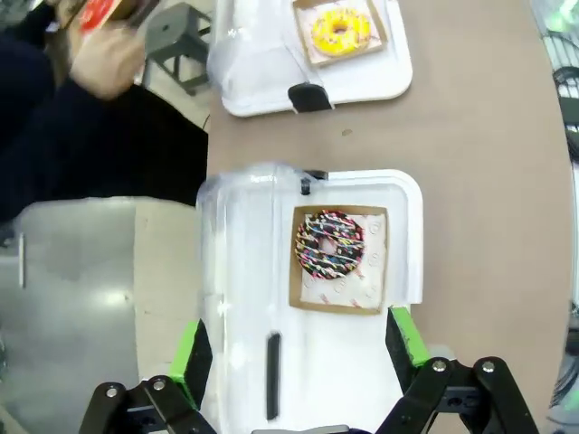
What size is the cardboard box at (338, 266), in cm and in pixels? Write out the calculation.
Physical span ≈ 14.6 cm
Opposite edges: (336, 312), (341, 206)
Span in pixels = √((341 − 336)² + (312 − 206)²) = 106 px
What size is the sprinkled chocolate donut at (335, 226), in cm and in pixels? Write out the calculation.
Physical span ≈ 9.0 cm
Opposite edges: (327, 279), (332, 211)
Span in pixels = √((332 − 327)² + (279 − 211)²) = 68 px
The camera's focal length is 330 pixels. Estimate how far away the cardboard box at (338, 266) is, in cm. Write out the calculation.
Distance from the camera = focal length × physical span ÷ span in pixels = 330 × 14.6 ÷ 106 = 45.5 cm
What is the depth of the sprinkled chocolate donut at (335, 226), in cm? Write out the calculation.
Distance from the camera = focal length × physical span ÷ span in pixels = 330 × 9.0 ÷ 68 = 43.7 cm
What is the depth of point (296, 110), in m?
0.48
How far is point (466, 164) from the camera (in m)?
0.41
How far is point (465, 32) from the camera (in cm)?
41.1
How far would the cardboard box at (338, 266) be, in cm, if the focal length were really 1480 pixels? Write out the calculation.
Distance from the camera = focal length × physical span ÷ span in pixels = 1480 × 14.6 ÷ 106 = 203.8 cm
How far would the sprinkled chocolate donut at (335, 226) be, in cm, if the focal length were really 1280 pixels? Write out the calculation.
Distance from the camera = focal length × physical span ÷ span in pixels = 1280 × 9.0 ÷ 68 = 169.4 cm
